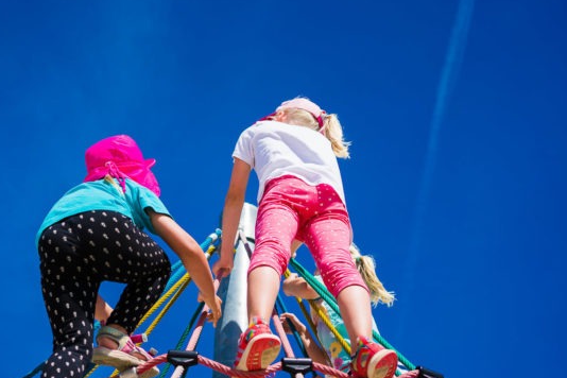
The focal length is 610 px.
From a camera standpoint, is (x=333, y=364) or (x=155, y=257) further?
(x=333, y=364)

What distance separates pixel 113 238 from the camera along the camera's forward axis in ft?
7.76

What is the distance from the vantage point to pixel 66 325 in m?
2.24

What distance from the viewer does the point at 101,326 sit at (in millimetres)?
2478

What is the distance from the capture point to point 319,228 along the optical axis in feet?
9.00

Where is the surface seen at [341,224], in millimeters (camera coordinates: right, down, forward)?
(255, 159, 2776)

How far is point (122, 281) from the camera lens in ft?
8.19

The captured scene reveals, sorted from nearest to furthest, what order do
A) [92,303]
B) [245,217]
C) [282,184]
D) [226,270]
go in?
[92,303] < [282,184] < [226,270] < [245,217]

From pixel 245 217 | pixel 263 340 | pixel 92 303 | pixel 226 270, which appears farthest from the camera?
pixel 245 217

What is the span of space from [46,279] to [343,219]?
1.32 meters

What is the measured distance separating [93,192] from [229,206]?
33.8 inches

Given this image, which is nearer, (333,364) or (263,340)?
(263,340)

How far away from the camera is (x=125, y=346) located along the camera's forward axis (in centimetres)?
239

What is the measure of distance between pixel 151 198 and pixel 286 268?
671 mm

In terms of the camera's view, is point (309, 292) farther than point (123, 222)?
Yes

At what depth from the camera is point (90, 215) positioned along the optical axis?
2.39m

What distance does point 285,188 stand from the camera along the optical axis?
9.24 ft

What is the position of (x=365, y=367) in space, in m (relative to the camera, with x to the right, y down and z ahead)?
(0.27, 0.59, 2.03)

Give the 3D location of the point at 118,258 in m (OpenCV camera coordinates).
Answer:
(-0.65, 0.28, 2.38)

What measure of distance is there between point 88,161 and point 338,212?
1.19 meters

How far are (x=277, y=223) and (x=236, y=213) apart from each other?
2.16ft

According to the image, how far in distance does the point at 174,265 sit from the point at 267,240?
1.60m

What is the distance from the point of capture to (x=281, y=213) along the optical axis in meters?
2.67
